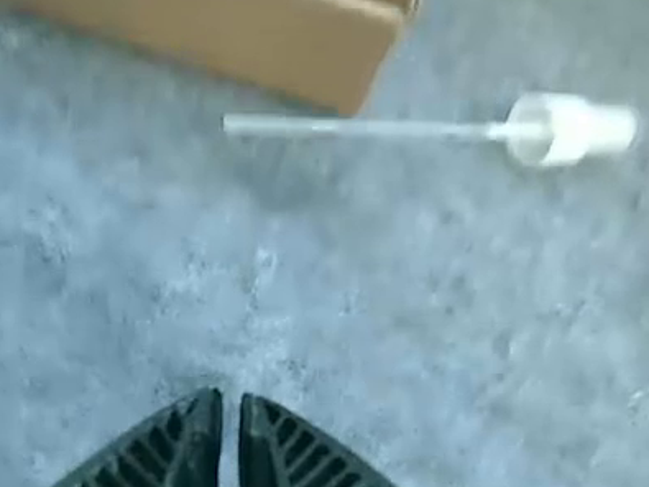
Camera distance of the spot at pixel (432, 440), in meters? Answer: 0.188 m
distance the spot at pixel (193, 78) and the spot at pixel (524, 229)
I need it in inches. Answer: 4.5 in
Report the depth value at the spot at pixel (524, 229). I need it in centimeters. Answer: 23.6 cm
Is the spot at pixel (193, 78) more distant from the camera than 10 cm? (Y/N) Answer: Y
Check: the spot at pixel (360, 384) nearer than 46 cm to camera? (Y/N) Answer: Y
